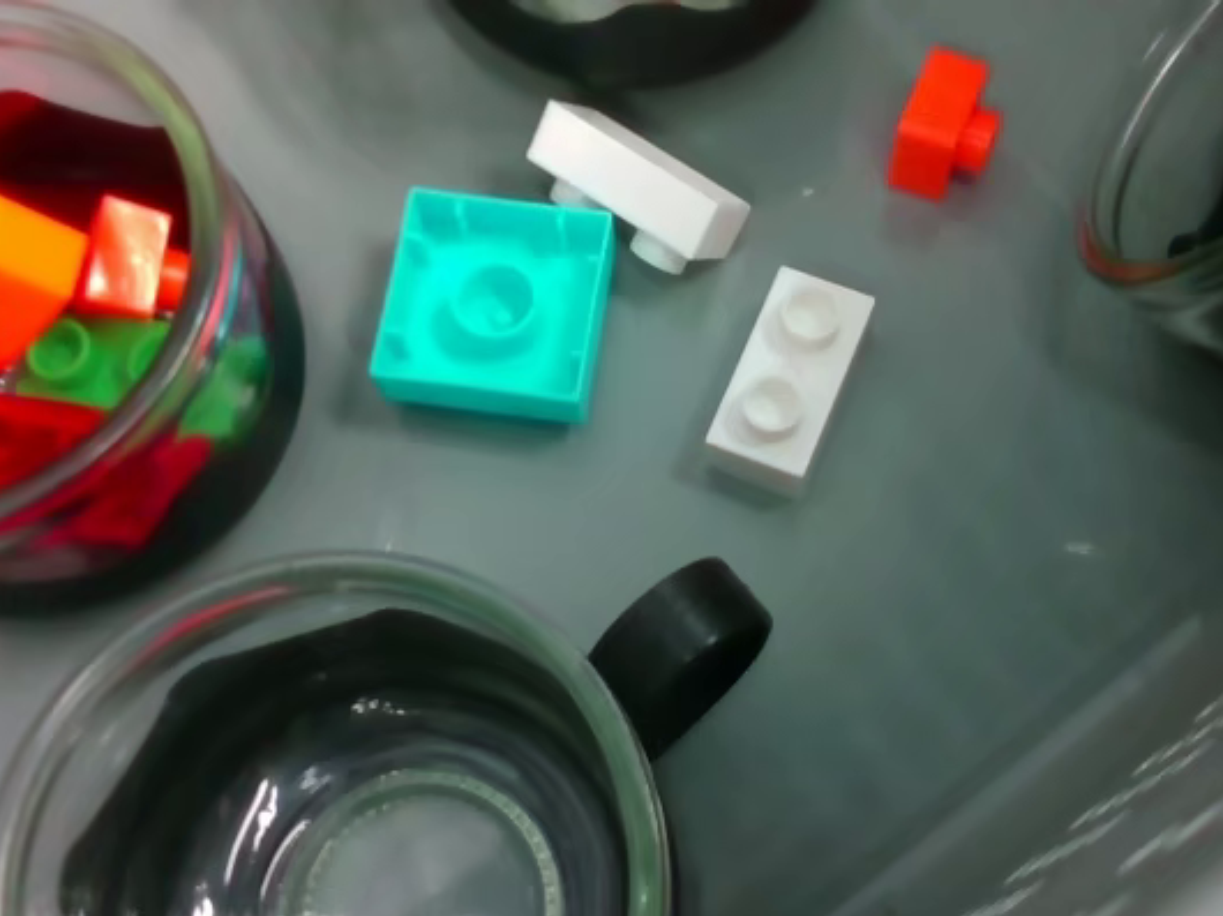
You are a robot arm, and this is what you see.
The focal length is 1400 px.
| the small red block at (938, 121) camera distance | 8.4 inches |
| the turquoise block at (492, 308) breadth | 1.3 inches |
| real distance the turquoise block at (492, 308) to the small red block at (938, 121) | 2.9 inches |
